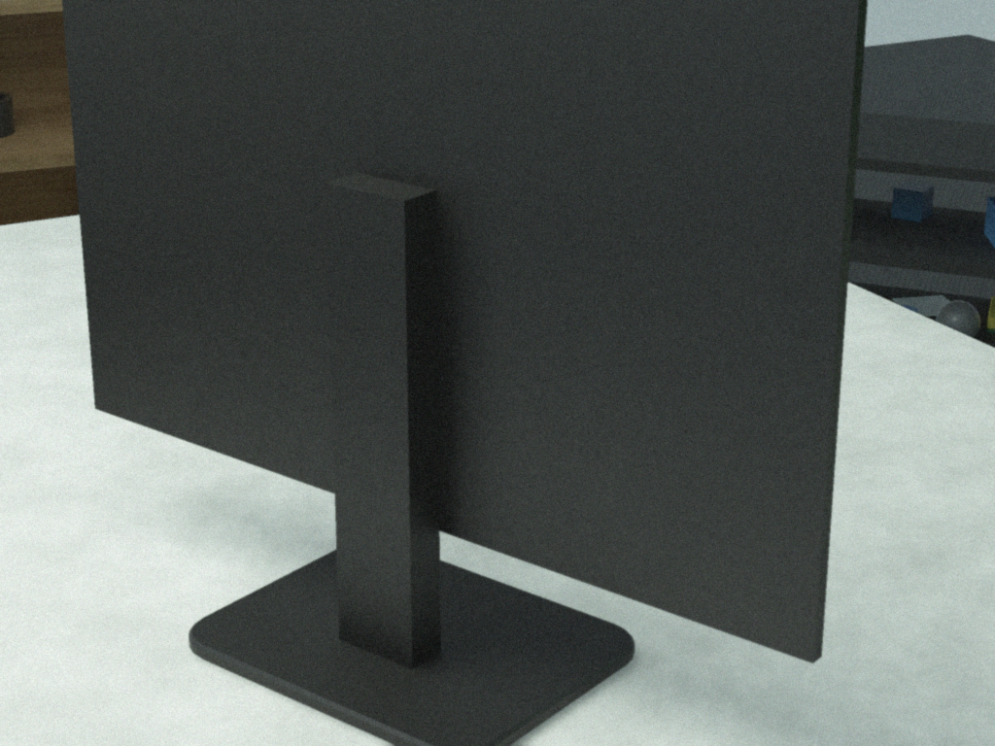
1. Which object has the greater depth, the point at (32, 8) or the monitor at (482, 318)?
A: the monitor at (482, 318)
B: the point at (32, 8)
B
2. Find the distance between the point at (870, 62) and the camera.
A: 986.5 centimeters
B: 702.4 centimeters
B
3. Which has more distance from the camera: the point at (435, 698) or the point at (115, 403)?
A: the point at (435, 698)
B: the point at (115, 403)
B
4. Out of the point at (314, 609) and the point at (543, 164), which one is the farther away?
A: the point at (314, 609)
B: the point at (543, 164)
A
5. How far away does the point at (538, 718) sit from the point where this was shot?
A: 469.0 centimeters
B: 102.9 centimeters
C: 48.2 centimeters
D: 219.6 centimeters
B
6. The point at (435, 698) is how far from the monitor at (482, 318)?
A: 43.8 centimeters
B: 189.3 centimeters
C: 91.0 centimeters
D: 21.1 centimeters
D
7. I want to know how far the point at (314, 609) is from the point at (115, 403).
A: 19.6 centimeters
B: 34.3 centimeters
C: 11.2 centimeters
A
